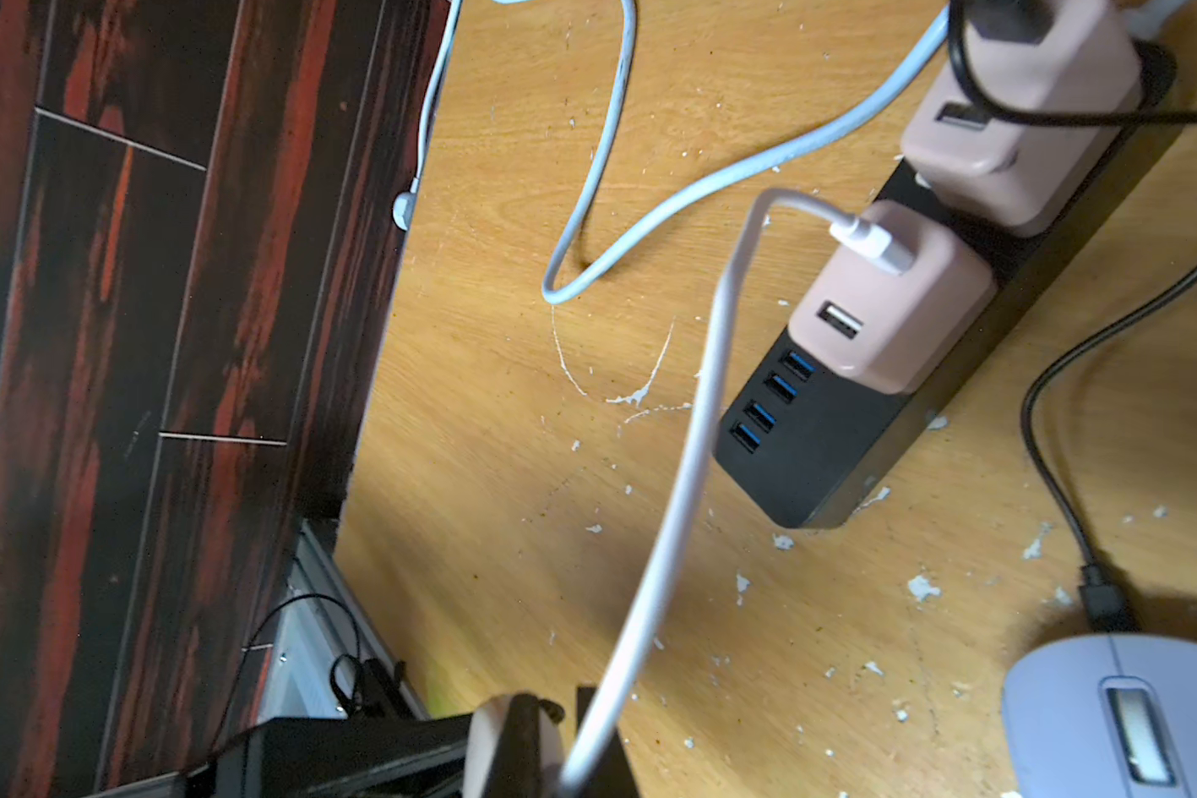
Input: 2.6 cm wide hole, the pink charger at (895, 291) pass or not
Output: no
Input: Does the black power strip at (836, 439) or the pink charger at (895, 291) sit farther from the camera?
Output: the black power strip
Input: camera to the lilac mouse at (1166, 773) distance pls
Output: 5.0 in
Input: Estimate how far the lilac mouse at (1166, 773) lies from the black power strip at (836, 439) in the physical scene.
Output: 3.9 in
